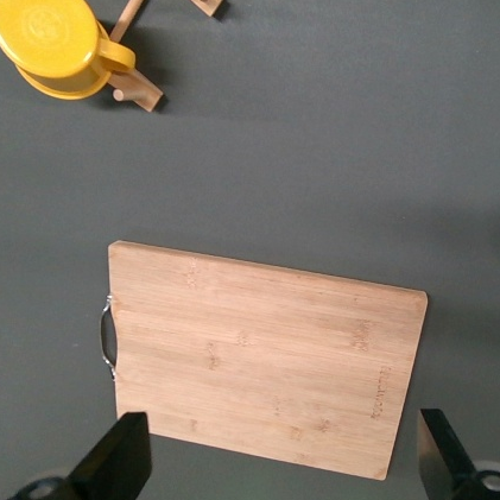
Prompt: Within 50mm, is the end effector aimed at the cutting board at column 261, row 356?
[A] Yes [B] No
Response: [B]

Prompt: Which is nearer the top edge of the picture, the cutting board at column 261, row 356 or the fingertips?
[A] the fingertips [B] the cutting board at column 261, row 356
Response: [B]

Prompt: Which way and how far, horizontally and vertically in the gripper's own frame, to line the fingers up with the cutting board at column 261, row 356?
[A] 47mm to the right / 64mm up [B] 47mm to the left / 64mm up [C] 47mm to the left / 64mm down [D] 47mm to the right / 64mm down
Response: [C]

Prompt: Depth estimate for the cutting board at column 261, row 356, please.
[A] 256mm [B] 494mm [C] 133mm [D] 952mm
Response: [B]

